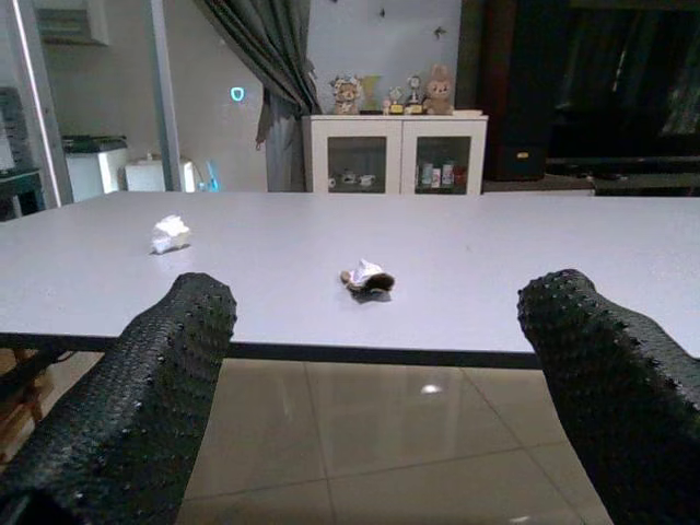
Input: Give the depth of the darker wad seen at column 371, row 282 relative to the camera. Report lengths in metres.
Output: 0.441m.
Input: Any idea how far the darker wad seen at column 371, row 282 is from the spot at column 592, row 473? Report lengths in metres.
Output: 0.364m.
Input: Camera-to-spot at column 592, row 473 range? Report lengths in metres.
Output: 0.078m.
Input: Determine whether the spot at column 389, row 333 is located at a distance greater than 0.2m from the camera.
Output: Yep.
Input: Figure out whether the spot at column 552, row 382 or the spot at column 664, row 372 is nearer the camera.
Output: The spot at column 664, row 372.
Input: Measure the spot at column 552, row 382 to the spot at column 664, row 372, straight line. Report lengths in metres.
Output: 0.029m.
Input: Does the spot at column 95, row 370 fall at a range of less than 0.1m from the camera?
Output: Yep.
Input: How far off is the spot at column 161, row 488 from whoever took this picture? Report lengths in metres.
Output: 0.066m.
